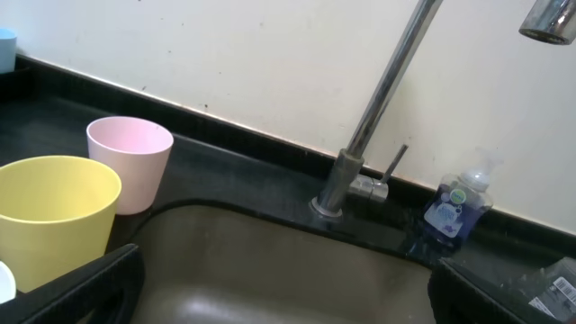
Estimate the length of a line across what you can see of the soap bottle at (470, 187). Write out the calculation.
Physical size ≈ 14.9 cm
Endpoints: (435, 240), (491, 156)
Size in the image = √((491 - 435)² + (240 - 156)²) = 101 px
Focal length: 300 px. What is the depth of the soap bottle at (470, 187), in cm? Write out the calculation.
Distance from the camera = focal length · physical size / size in the image = 300 · 14.9 / 101 = 44.3 cm
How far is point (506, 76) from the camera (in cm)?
44.5
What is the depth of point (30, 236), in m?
0.185
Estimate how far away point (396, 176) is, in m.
0.518
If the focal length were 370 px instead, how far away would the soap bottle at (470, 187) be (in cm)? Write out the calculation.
Distance from the camera = focal length · physical size / size in the image = 370 · 14.9 / 101 = 54.6 cm
